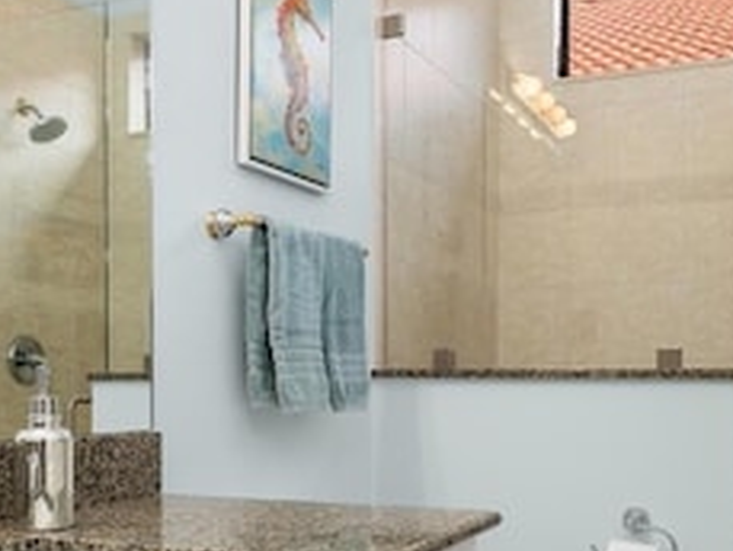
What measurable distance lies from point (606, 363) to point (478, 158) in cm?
65

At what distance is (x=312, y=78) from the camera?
2223 millimetres

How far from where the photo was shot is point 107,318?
5.35 ft

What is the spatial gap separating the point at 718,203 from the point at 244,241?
133cm

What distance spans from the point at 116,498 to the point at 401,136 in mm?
1332

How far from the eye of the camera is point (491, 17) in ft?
9.74

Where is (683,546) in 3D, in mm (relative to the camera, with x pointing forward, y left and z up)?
(2136, -653, -556)

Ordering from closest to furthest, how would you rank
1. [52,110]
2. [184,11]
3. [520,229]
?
[52,110]
[184,11]
[520,229]

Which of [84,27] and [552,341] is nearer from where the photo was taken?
[84,27]

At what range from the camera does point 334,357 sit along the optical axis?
6.77ft

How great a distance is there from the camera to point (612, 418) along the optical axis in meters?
2.24

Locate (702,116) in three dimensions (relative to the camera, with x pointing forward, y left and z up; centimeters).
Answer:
(276, -86, 40)

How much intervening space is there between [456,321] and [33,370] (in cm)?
145

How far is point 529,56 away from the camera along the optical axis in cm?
298

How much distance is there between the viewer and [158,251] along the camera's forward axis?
174 cm

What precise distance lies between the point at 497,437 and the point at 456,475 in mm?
132

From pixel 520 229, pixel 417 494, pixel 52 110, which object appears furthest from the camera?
pixel 520 229

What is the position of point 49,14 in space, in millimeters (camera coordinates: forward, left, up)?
(1545, 438, 357)

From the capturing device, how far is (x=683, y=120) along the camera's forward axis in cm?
278

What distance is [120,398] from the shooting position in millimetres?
1647

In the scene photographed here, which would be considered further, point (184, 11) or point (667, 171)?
point (667, 171)

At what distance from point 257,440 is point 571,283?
3.78ft
